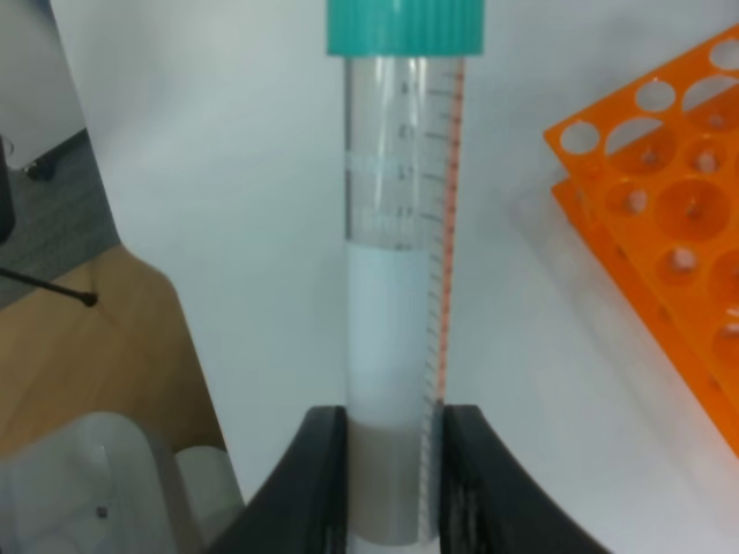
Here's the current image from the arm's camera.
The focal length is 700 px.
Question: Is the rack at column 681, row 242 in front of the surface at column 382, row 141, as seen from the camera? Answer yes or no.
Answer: no

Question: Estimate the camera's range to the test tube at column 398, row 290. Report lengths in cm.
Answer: 9.3cm

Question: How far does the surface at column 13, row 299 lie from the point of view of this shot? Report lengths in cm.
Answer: 163.4cm

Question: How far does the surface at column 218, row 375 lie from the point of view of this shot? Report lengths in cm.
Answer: 39.4cm

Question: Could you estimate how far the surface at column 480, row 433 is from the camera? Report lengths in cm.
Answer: 9.8cm

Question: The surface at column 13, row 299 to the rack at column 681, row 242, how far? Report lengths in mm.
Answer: 1650mm

